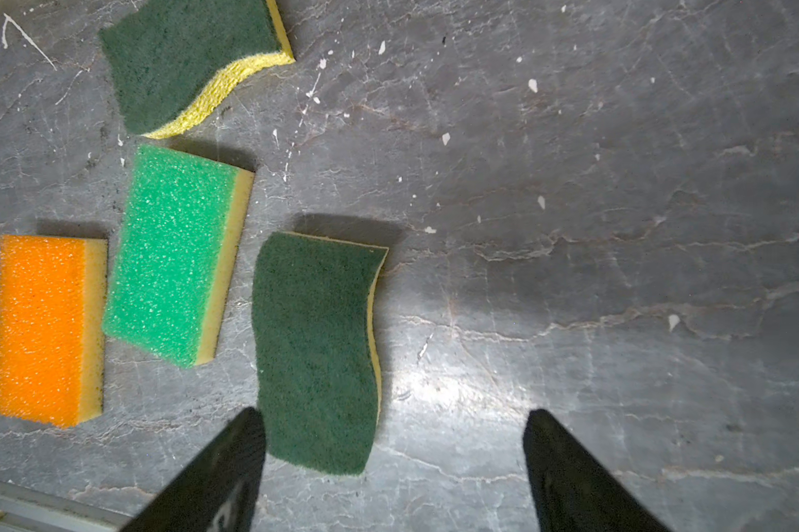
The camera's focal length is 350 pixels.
> What lateral offset do the fingertips have to make up to be aligned with the bright green sponge @ 174,253? Answer in centimeters. Round it. Format: JSON Count right as positive.
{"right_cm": -13}
> How far left or right should I steer the arm to line up with the orange sponge @ 43,329? Answer in centimeters. Round it. Format: JSON Positive means right.
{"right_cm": -23}
> Quick check: fingertips to the orange sponge @ 43,329, along the approach axis, how far? Answer in centimeters. Round it. Format: JSON
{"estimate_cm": 12}
